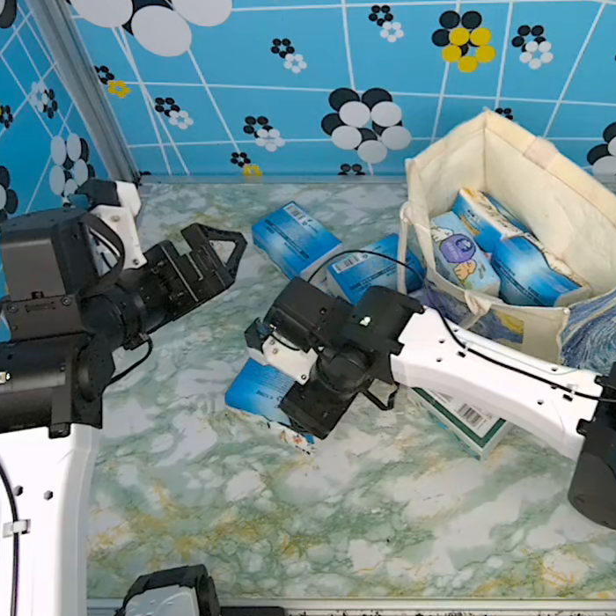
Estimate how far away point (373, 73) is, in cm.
109.6
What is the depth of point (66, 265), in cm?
48.2
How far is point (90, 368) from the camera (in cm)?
44.3
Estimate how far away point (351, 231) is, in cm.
115.7
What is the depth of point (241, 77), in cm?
110.1
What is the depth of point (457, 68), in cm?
109.4
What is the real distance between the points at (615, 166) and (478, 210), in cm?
42.3
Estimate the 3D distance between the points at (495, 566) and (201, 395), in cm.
47.6
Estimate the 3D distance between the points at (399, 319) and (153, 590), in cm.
37.5
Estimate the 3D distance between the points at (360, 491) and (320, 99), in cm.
64.4
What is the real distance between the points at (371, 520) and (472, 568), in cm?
13.8
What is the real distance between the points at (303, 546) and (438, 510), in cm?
17.9
